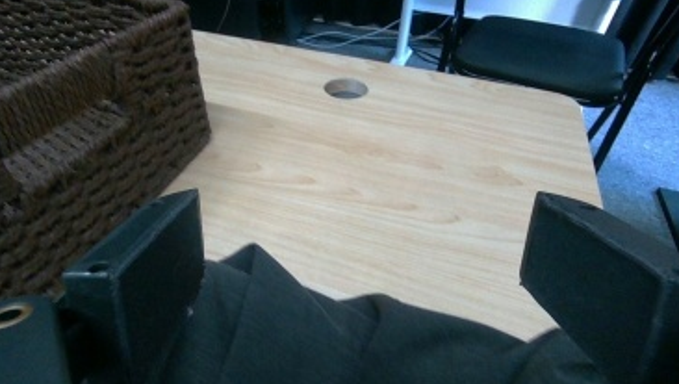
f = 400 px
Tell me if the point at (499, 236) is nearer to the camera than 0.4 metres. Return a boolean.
True
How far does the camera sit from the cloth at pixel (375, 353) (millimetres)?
180 millimetres.
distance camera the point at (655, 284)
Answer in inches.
2.5 inches.
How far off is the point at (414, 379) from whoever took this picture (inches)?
6.9 inches.
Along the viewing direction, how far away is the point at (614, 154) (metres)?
1.435 metres.
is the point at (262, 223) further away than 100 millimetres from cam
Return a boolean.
True
